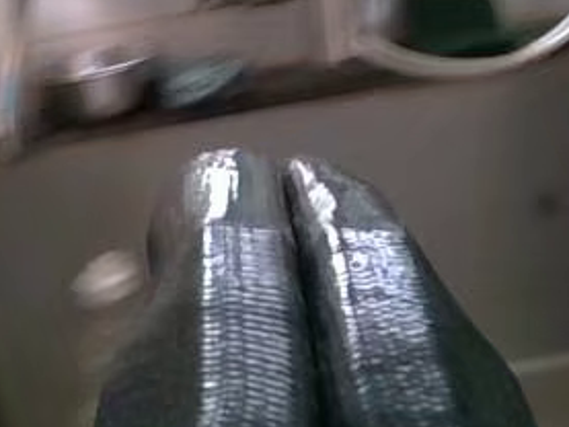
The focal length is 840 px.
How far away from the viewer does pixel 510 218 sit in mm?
544

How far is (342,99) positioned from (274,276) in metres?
0.433

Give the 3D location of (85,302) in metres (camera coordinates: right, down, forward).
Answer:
(-0.108, 0.048, 0.450)

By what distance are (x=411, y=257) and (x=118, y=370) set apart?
1.07 inches

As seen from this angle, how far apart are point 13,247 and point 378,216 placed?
1.486 ft

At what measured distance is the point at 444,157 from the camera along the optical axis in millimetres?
521

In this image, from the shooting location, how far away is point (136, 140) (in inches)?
19.14

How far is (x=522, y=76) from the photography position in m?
0.510

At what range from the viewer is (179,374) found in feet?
0.203

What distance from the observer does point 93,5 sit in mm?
507

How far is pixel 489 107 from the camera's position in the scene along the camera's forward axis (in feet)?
1.686

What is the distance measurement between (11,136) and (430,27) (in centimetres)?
26.7

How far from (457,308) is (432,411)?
0.50 inches

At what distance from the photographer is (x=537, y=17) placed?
55.0 centimetres

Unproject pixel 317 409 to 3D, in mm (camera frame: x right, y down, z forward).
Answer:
(2, 14, 64)

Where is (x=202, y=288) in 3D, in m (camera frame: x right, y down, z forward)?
(-0.007, 0.006, 0.068)

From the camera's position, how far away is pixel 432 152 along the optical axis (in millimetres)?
519
